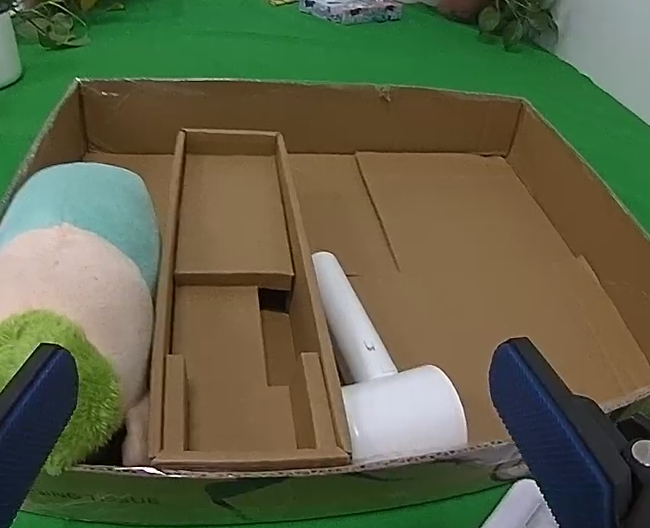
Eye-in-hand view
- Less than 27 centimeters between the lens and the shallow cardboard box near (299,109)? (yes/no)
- no
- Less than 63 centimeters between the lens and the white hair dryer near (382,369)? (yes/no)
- yes
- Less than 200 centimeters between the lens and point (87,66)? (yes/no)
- yes
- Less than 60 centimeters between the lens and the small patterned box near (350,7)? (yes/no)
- no
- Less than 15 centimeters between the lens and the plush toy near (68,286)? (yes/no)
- no
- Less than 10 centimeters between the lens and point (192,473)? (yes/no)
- no
